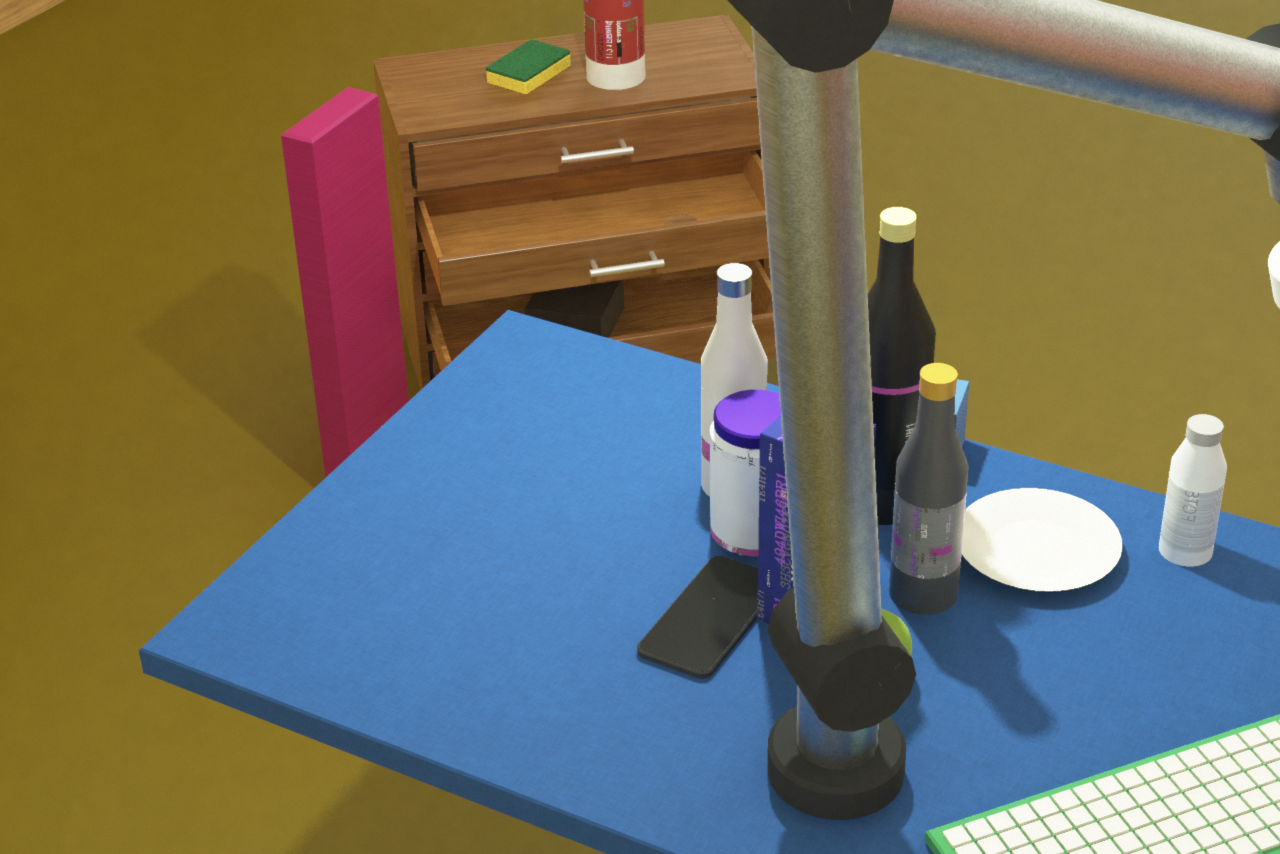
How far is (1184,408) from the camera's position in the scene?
333.2 cm

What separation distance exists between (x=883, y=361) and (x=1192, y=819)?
1.543 feet

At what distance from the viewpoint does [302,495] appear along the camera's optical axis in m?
3.200

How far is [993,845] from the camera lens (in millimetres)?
1644

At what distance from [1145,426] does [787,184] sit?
80.07 inches

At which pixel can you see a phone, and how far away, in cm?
[705, 619], 187.6 cm

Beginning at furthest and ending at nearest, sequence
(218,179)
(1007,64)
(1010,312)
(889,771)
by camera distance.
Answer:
(218,179)
(1010,312)
(889,771)
(1007,64)

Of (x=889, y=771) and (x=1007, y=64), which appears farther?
(x=889, y=771)

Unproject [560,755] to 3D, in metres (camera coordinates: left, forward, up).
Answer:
(0.064, 1.756, -0.264)

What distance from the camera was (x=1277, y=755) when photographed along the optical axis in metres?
1.715

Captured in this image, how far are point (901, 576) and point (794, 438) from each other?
0.403m

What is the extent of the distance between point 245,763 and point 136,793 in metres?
0.137

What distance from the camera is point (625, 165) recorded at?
3.241 meters

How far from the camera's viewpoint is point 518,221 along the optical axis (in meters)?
3.268

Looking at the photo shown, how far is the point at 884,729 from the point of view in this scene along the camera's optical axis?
172.2 centimetres

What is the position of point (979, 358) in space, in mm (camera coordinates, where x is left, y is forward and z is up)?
(-536, 3455, 108)

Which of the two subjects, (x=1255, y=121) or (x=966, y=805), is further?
(x=966, y=805)

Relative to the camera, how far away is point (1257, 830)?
1654 mm
